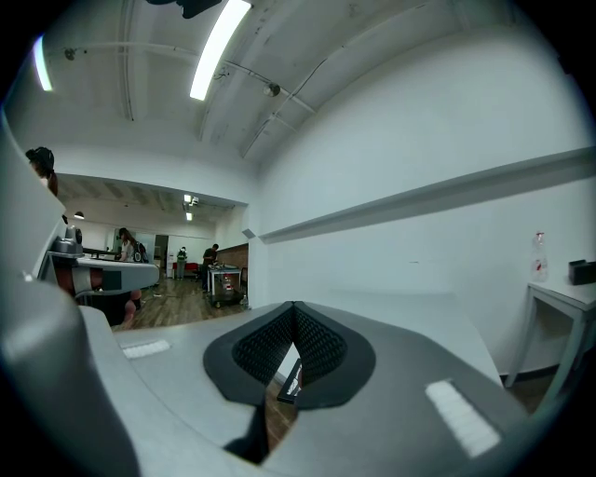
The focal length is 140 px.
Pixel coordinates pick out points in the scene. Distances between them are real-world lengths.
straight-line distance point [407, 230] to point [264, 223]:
1.9 m
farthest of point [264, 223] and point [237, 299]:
Point [237, 299]
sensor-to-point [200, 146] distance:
2.0 m
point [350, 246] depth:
1.2 m
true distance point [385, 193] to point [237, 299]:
3.2 m
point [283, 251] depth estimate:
2.0 m
